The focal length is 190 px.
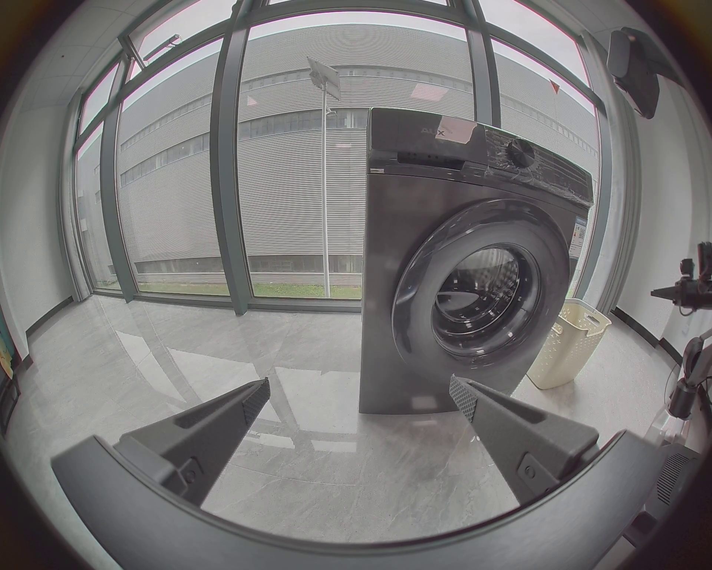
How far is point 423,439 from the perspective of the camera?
0.498m

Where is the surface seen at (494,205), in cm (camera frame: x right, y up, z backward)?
(26.6, 15.0, -30.1)

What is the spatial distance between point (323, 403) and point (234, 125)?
1483 millimetres

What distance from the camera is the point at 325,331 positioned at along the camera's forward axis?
1.037m

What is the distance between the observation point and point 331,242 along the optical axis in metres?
1.104

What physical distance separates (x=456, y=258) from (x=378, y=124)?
11.05 inches

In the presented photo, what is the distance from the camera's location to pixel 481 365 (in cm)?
47.1

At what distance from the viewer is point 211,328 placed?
99.7cm

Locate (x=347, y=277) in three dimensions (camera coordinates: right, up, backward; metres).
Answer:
(-0.044, 0.045, -1.190)

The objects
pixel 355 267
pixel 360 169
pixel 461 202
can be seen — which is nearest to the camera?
pixel 461 202

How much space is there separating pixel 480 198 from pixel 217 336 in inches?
50.33

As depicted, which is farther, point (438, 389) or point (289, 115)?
point (289, 115)

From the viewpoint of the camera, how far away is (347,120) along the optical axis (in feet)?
2.703

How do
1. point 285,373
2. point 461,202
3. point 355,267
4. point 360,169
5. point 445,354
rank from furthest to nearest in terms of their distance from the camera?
point 355,267
point 360,169
point 285,373
point 445,354
point 461,202

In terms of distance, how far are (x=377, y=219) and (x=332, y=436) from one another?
643 mm

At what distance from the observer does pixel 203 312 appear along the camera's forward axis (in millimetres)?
1147

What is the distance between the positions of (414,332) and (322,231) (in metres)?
0.841

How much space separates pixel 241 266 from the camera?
110.8 centimetres

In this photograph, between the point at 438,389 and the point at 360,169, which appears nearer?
the point at 438,389

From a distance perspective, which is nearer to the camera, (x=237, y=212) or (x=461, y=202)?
(x=461, y=202)

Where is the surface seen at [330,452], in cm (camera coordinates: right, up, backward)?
(-7.4, -51.2, -46.5)

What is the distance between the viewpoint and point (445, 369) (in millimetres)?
478

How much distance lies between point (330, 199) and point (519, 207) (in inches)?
35.54
